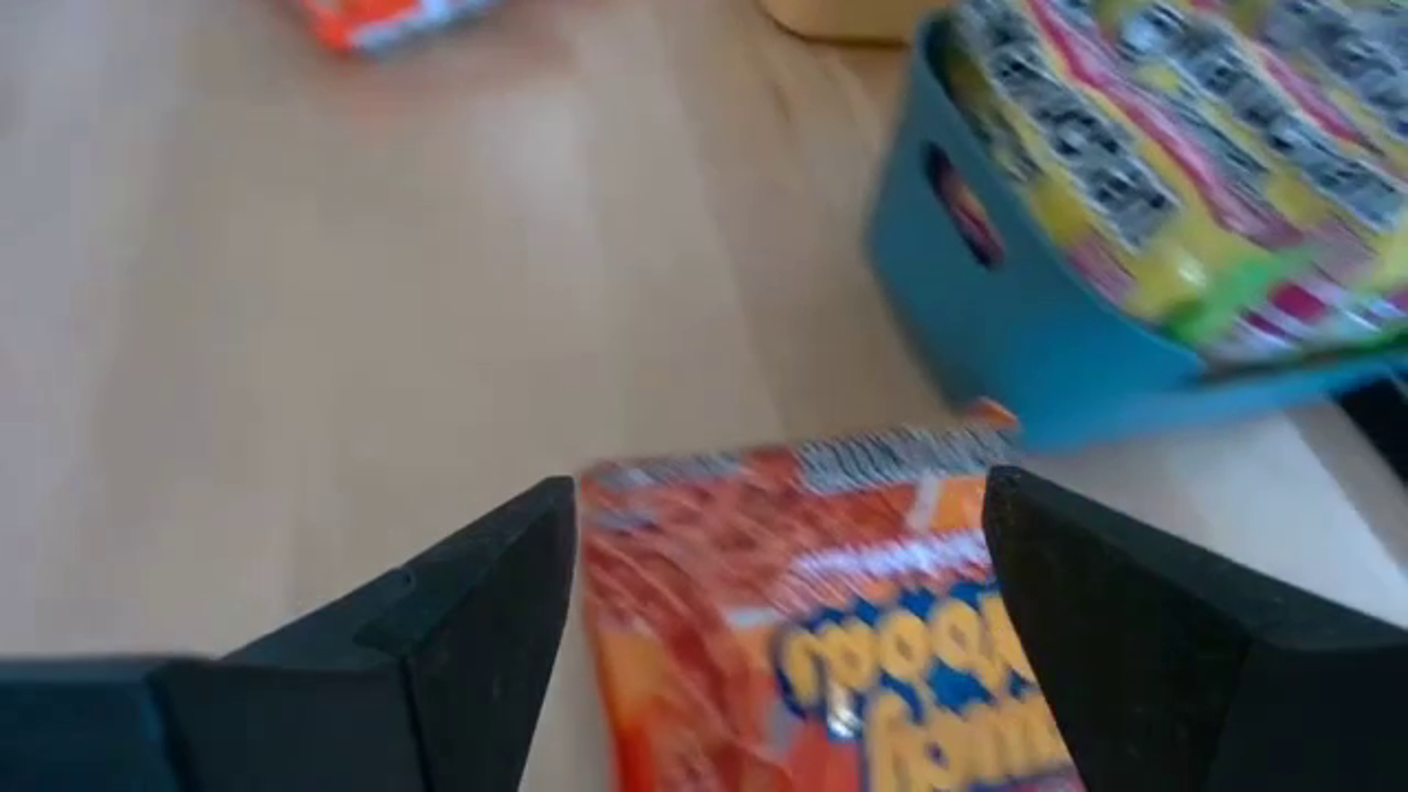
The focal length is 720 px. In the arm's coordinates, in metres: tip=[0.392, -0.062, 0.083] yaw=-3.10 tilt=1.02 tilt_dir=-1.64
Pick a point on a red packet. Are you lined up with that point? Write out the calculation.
Red packet: pixel (826, 595)
Where the gripper would land if lowered vertically: (704, 636)
Gap right in the image ≈ 0.026 m
Gap up in the image ≈ 0.010 m
Image right, in the arm's axes = (cos(yaw), sin(yaw)) = (cos(-3.10), sin(-3.10)) = (-0.999, -0.042)
Image up, in the arm's axes = (-sin(yaw), cos(yaw)) = (0.042, -0.999)
Move = gap right × image right + gap up × image up = 0.026 × (-0.999, -0.042) + 0.010 × (0.042, -0.999) = (-0.026, -0.011) m
New position = tip + move = (0.392, -0.062) + (-0.026, -0.011) = (0.366, -0.073) m
Distance to move = √((-0.026)² + (-0.011)²) = 0.028 m
Lined up (within 0.02 m)? 0.028 ≥ 0.02, so no
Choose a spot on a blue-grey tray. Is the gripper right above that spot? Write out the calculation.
Blue-grey tray: pixel (991, 287)
Where the gripper would land if lowered vertically: (704, 636)
Gap right in the image ≈ 0.079 m
Gap up in the image ≈ 0.097 m
Image right, in the arm's axes = (cos(yaw), sin(yaw)) = (cos(-3.10), sin(-3.10)) = (-0.999, -0.042)
Image up, in the arm's axes = (-sin(yaw), cos(yaw)) = (0.042, -0.999)
Move = gap right × image right + gap up × image up = 0.079 × (-0.999, -0.042) + 0.097 × (0.042, -0.999) = (-0.075, -0.100) m
New position = tip + move = (0.392, -0.062) + (-0.075, -0.100) = (0.317, -0.162) m
Distance to move = √((-0.075)² + (-0.100)²) = 0.125 m
Lined up (within 0.02 m)? 0.125 ≥ 0.02, so no
